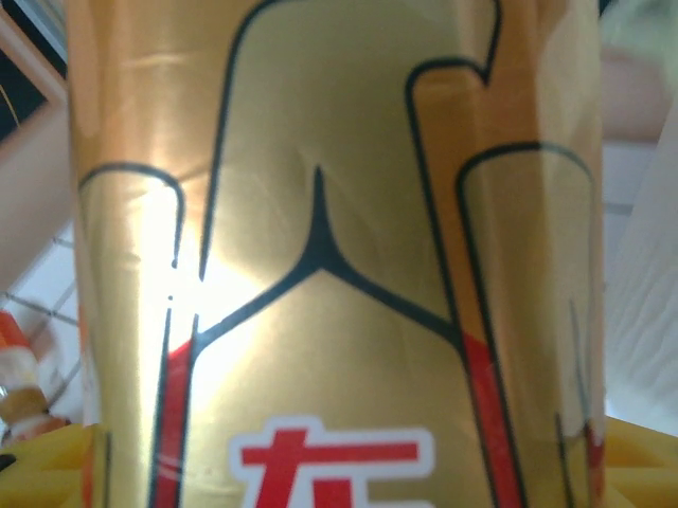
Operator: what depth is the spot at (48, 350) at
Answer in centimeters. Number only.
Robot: 51.6
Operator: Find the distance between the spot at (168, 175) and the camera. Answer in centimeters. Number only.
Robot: 5.6
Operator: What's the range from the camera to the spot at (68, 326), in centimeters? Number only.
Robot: 53.0
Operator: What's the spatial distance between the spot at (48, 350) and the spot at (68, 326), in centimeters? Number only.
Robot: 3.5
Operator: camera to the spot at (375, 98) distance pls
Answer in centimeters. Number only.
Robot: 5.6
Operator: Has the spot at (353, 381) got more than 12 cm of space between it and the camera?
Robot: no
